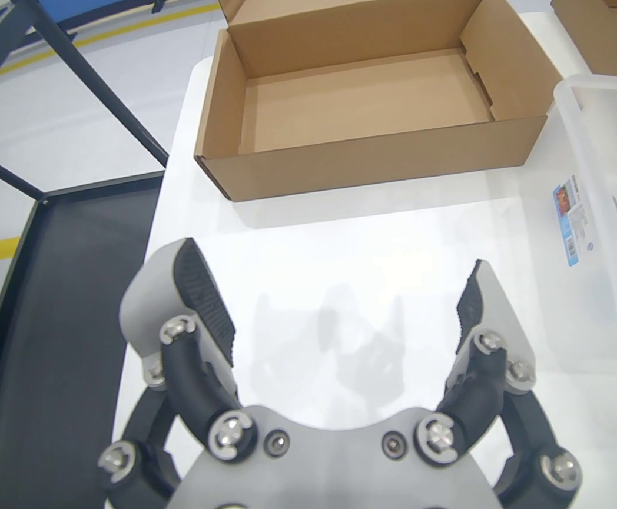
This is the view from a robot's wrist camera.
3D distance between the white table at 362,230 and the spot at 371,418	15.3 cm.
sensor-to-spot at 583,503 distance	15.8 cm.
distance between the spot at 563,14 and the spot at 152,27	178.9 cm.
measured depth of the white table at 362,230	25.9 cm.
